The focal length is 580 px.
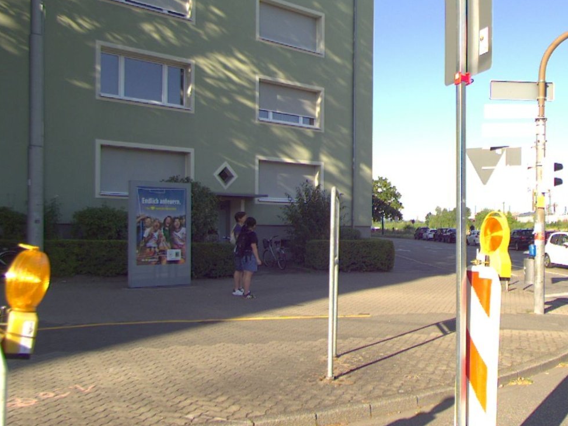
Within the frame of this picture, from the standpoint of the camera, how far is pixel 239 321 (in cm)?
906

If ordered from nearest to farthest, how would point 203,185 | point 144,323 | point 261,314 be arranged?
point 144,323 → point 261,314 → point 203,185

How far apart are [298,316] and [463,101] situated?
21.9ft

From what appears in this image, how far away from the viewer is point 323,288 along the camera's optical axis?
44.7 ft

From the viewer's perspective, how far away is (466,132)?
121 inches

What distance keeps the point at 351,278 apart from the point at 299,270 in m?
2.65

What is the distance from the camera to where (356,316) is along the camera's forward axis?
9416 mm

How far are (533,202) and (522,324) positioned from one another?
290cm

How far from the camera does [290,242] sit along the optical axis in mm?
20218

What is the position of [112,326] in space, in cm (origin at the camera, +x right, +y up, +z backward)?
(-241, -157, -867)

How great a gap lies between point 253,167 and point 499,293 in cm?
1075

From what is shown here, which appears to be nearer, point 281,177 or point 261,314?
point 261,314

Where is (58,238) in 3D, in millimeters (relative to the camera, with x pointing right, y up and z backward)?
(-5922, -665, -16436)

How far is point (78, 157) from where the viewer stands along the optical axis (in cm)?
1826

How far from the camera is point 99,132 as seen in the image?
18.6 meters

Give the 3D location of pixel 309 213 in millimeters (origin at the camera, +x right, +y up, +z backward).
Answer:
(892, -13, -19886)

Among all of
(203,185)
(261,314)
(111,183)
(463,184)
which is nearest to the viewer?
(463,184)

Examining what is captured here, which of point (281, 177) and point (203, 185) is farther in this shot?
point (281, 177)

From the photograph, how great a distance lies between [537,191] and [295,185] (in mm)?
13192

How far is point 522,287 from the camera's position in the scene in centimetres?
1485

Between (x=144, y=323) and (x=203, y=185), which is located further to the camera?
(x=203, y=185)

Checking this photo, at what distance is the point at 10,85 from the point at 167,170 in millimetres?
5047

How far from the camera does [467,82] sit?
307 centimetres
